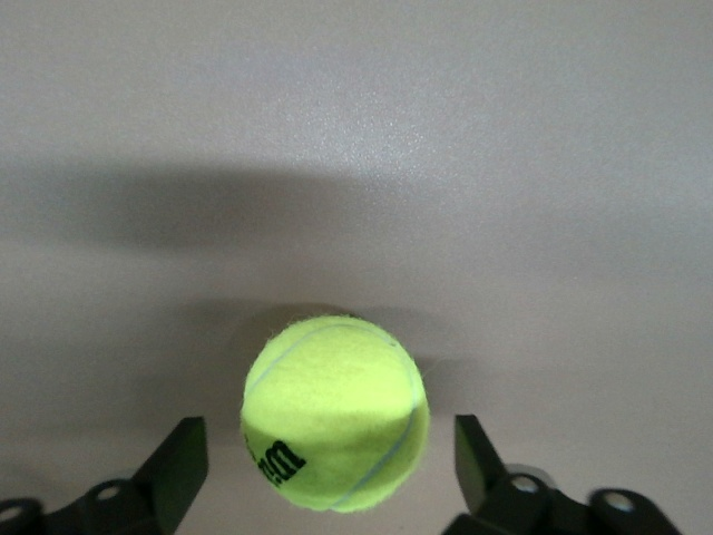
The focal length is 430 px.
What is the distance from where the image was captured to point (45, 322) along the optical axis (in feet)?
0.551

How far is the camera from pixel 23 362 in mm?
170

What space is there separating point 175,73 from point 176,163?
32 mm

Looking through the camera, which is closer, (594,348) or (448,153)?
(448,153)

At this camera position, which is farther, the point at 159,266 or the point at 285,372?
the point at 159,266

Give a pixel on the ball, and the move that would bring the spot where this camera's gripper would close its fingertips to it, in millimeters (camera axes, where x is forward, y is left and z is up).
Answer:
[334, 414], offset (-31, -3, 15)

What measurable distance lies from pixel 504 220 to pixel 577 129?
0.047 metres

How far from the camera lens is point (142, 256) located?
0.167 meters

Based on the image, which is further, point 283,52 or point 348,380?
point 283,52

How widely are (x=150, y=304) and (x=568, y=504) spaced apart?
157 millimetres

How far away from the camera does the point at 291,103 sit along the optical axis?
0.162 metres

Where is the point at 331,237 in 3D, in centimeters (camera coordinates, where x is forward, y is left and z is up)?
(17.5, 1.1, 1.3)

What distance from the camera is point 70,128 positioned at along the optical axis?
0.155 m

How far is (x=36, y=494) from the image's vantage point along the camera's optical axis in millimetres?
183

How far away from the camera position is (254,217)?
17.0 cm

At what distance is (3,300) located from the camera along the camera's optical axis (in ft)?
0.540

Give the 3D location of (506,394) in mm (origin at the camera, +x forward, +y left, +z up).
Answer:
(199, -68, -58)

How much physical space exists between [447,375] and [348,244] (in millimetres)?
75
